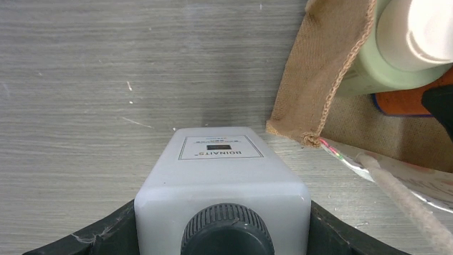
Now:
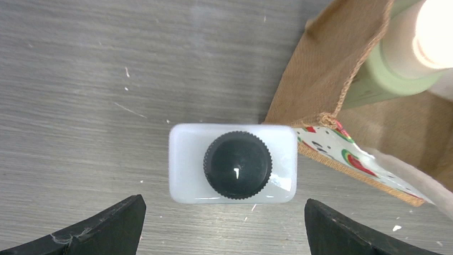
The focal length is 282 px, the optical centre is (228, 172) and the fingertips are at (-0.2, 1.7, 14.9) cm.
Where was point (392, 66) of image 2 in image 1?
[390, 60]
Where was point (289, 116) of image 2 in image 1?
[292, 114]
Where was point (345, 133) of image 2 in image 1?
[332, 151]
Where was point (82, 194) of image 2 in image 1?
[107, 205]
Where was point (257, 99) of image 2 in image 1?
[262, 95]
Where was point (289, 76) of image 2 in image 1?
[291, 67]
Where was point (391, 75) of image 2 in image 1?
[391, 70]
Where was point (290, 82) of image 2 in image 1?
[293, 74]
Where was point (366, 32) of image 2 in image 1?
[355, 28]
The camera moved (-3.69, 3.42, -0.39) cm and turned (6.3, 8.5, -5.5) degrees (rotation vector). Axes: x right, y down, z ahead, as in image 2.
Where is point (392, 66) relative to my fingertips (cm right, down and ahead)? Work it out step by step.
Same point in image 1: (390, 60)
Lens distortion: small
Without the rotation = (390, 60) rotated by (-6.3, -8.5, 5.5) degrees = (342, 113)
Parallax in x = 342 - 392 = -50 px
Pixels from centre = 342 - 228 = 114 px
Depth = (focal length * move right - pixels from centre * move ahead) / parallax = (282 * (-3.69) - 114 * (-0.39)) / (-50) = (-1040.58 - (-44.46)) / (-50) = -996.12 / (-50) = 19.9 cm
Right of the camera: about 11.8 cm
Down from the camera: about -7.6 cm
From the fingertips = (right, down, depth) - fingertips = (11.8, -7.6, 19.9) - (-0.2, 1.7, 14.9) = (12.0, -9.3, 5.0) cm
Between the fingers? no
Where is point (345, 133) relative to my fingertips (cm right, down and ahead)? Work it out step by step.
Same point in image 1: (332, 151)
Lens distortion: small
Without the rotation = (332, 151) rotated by (-6.3, -8.5, 5.5) degrees = (287, 190)
Parallax in x = 287 - 345 = -58 px
Pixels from centre = 287 - 228 = 59 px
Depth = (focal length * move right - pixels from centre * move ahead) / parallax = (282 * (-3.69) - 59 * (-0.39)) / (-58) = (-1040.58 - (-23.01)) / (-58) = -1017.57 / (-58) = 17.5 cm
Right of the camera = (x - centre x) * depth / focal length = (345 - 228) * 17.5 / 282 = 7.3 cm
Down from the camera = (y - centre y) * depth / focal length = (133 - 172) * 17.5 / 282 = -2.4 cm
From the fingertips = (right, down, depth) - fingertips = (7.3, -2.4, 17.5) - (-0.2, 1.7, 14.9) = (7.5, -4.1, 2.6) cm
Between the fingers? no
